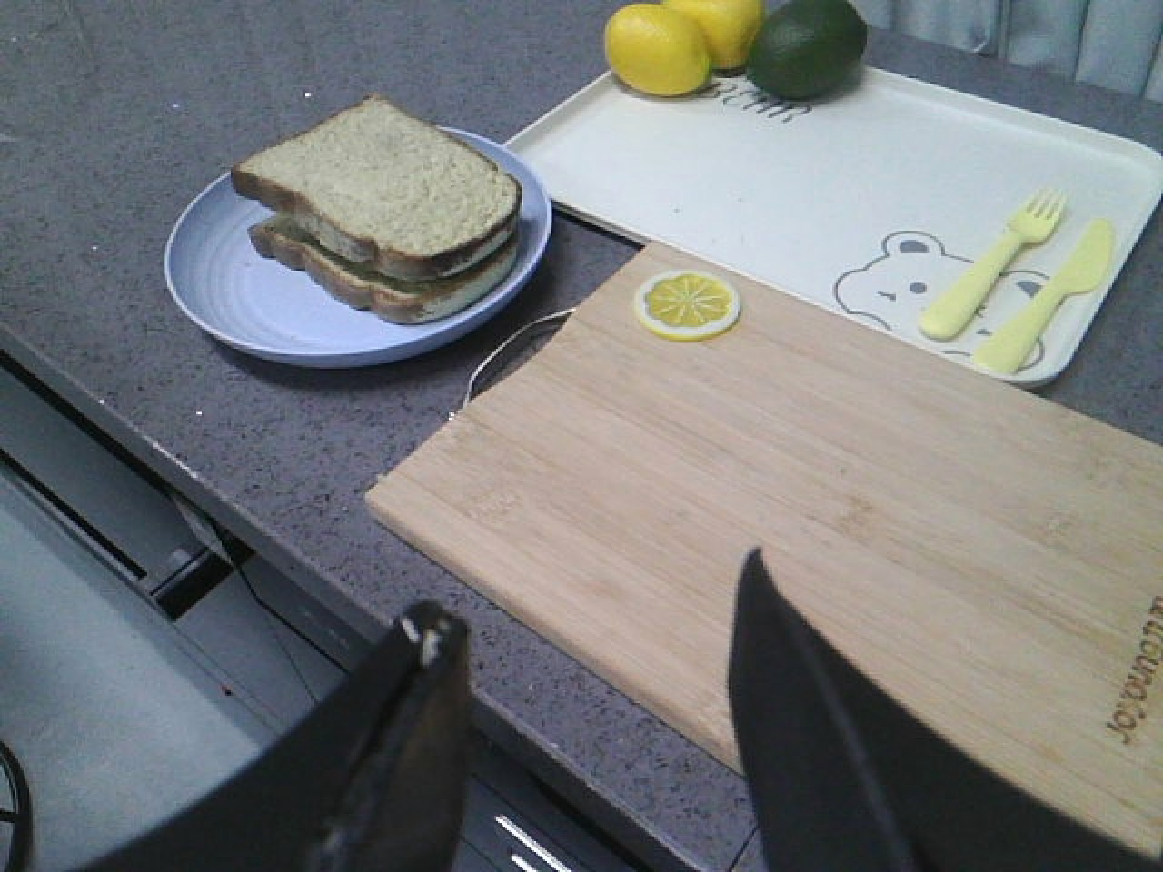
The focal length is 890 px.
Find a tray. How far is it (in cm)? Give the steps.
Position in the image: (782, 173)
Opposite edges: (597, 80), (1117, 279)
Size in pixels = √((1117 - 597)² + (279 - 80)²) = 557 px
Real size ≈ 37.8 cm
Distance = focal length · real size / size in pixels = 890 · 37.8 / 557 = 60.4 cm
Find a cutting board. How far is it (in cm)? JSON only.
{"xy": [818, 493], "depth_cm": 40.3}
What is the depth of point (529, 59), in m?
0.734
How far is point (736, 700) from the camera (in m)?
0.109
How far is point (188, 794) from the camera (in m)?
1.204
